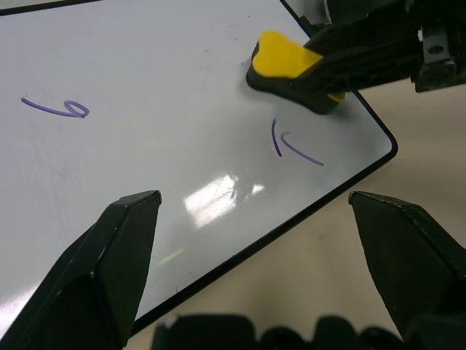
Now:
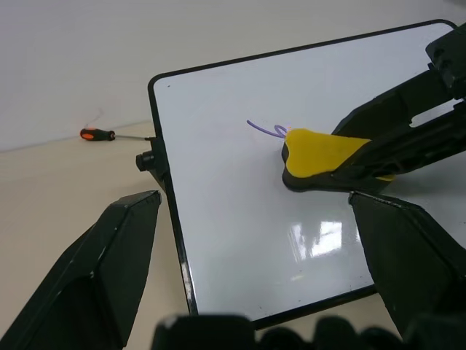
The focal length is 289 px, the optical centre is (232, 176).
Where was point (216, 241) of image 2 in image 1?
out of view
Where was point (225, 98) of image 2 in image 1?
out of view
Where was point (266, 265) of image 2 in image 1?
hidden
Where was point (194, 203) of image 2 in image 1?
out of view
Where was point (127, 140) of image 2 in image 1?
out of view
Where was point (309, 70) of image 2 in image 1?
[113, 29]
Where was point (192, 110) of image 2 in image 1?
out of view
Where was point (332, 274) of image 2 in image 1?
[157, 274]
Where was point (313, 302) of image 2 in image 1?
[136, 317]
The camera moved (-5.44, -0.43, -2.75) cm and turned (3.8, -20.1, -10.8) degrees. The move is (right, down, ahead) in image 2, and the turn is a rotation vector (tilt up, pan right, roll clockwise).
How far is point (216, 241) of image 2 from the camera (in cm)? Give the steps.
In image 1: out of view, so can't triangulate
Depth by eye ≈ 17.6 cm
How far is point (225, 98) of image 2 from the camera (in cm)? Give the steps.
In image 1: out of view, so can't triangulate
Depth by eye ≈ 22.4 cm
